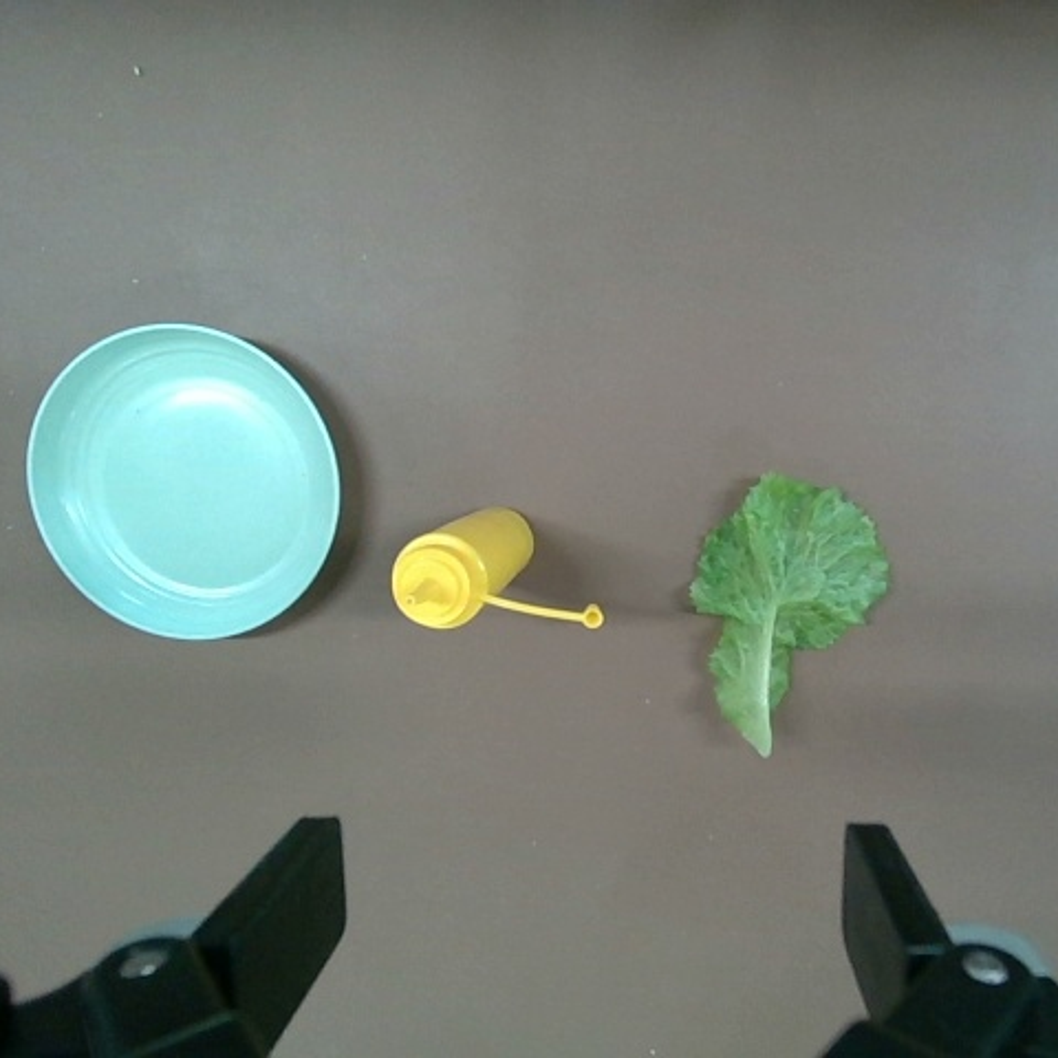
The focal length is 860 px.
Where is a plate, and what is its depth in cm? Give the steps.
Location: (179, 457)
Edges: (182, 325), (182, 638)
Size in pixels = 638 - 325 = 313 px
Actual size ≈ 19.8 cm
Depth = focal length · actual size / size in pixels = 860 · 19.8 / 313 = 54.4 cm
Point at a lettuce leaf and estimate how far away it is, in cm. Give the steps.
Location: (792, 567)
Edges: (715, 677), (845, 499)
Size in pixels = √((845 - 715)² + (677 - 499)²) = 220 px
Actual size ≈ 14.0 cm
Depth = focal length · actual size / size in pixels = 860 · 14.0 / 220 = 54.7 cm
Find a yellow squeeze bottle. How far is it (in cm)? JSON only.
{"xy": [455, 571], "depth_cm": 40.7}
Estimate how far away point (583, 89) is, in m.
0.52
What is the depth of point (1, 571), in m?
0.57
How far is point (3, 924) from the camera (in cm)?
60.6
